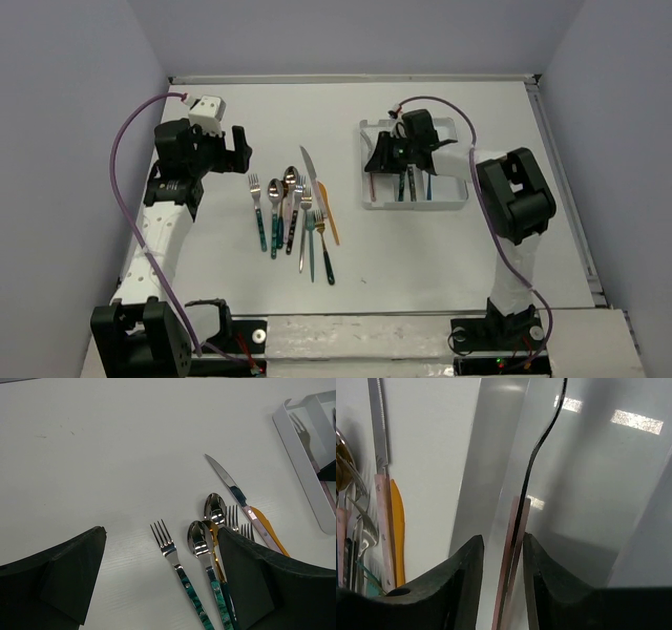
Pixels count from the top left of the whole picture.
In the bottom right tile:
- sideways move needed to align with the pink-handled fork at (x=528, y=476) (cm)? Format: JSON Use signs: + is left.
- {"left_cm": -1.4}
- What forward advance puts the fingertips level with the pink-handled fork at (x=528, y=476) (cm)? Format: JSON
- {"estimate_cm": 2.5}
